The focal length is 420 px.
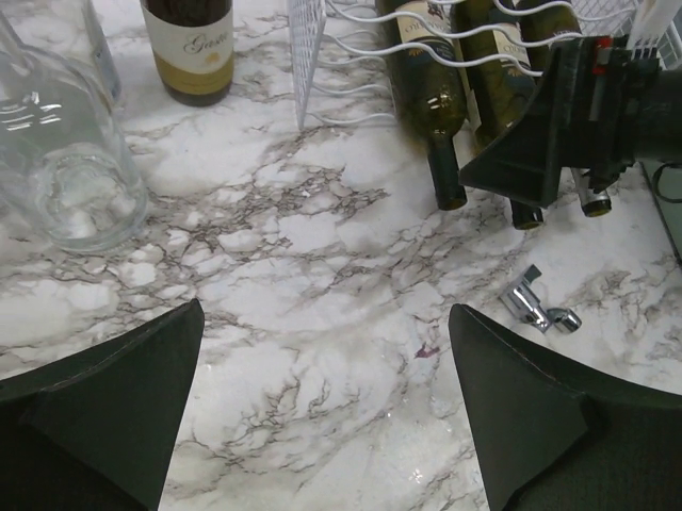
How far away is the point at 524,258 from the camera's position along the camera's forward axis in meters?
0.468

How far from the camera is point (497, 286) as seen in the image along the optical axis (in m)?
0.447

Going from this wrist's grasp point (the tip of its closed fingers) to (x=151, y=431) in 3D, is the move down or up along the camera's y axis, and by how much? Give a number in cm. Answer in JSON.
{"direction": "down", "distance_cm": 2.7}

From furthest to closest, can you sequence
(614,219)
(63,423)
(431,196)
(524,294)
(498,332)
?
(614,219) → (431,196) → (524,294) → (498,332) → (63,423)

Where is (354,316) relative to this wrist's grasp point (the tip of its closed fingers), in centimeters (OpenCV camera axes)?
(1.6, 3.5, 25.2)

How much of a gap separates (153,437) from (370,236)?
33.8cm

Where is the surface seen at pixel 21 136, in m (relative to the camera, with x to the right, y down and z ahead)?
(-0.192, -0.074, 0.246)

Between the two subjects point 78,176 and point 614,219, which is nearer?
point 78,176

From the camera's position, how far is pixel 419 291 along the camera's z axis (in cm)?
42.5

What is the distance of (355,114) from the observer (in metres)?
0.477

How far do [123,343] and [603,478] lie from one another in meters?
0.104

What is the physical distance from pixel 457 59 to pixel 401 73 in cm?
9.0

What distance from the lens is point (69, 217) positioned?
0.351 m

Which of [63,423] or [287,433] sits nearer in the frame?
[63,423]

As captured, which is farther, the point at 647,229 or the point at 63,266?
the point at 647,229

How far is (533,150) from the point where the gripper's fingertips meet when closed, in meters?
0.214

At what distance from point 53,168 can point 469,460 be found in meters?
0.425

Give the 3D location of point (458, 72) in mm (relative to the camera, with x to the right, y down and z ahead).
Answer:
(120, -198, 437)

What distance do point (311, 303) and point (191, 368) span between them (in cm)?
25.7

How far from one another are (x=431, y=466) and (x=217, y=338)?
223 millimetres

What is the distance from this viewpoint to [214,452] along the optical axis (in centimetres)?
33.7

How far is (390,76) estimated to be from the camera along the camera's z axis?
454 mm

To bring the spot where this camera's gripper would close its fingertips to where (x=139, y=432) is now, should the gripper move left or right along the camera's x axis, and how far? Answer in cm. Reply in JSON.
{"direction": "left", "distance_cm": 4.5}

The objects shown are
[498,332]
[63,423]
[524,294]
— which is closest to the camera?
[63,423]

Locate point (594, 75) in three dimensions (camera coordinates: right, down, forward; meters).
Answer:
(0.154, -0.114, 0.254)

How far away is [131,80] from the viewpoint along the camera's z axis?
1.400ft

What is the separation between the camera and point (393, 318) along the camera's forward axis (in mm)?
409
